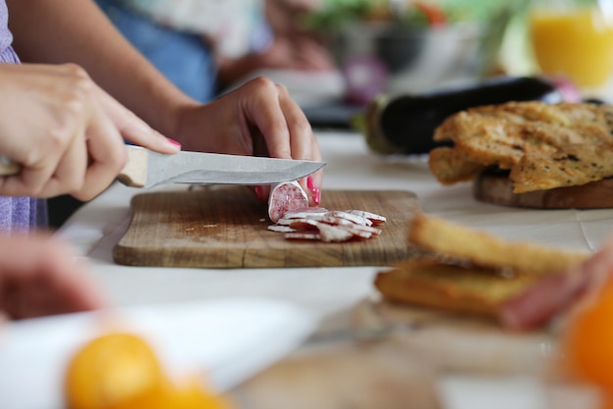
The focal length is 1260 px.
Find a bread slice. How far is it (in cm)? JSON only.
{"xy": [488, 247], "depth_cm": 73.7}
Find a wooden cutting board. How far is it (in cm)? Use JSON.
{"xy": [249, 233], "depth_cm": 98.1}
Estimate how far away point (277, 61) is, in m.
2.537
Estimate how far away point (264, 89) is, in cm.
112.4
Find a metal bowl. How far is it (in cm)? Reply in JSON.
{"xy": [406, 56], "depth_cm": 201.0}
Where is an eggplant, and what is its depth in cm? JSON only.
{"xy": [438, 106], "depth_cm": 141.2}
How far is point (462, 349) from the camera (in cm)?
70.6
